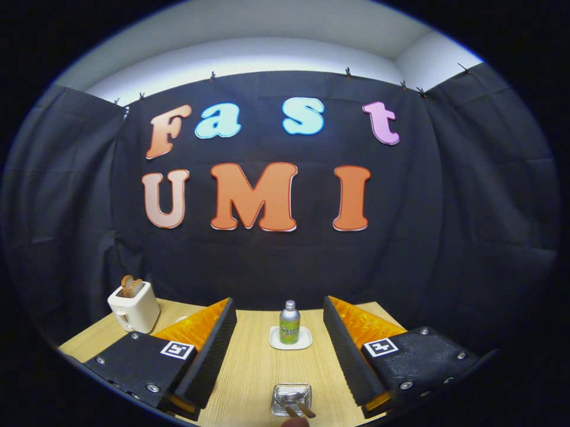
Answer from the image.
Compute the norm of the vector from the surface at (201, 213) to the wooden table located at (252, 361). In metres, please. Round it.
0.66 metres
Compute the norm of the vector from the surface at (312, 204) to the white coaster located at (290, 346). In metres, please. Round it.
0.59 metres
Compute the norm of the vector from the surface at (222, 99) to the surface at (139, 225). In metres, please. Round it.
0.83 metres
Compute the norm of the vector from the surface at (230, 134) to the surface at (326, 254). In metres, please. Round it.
0.70 metres
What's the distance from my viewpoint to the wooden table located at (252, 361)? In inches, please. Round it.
Roughly 15 inches.
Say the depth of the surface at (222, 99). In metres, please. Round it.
Roughly 0.75 metres from the viewpoint.
